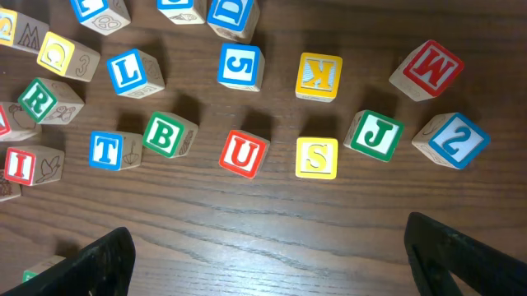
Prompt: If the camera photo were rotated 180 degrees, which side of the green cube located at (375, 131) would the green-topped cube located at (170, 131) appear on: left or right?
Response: right

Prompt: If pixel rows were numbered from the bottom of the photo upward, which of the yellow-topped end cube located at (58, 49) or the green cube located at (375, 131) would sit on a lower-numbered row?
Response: the green cube

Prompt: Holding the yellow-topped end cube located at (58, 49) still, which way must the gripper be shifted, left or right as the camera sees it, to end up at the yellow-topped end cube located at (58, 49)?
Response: left

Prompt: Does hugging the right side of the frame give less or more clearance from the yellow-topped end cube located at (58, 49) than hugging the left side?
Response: more

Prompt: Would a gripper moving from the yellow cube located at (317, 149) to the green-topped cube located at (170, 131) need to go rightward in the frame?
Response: no

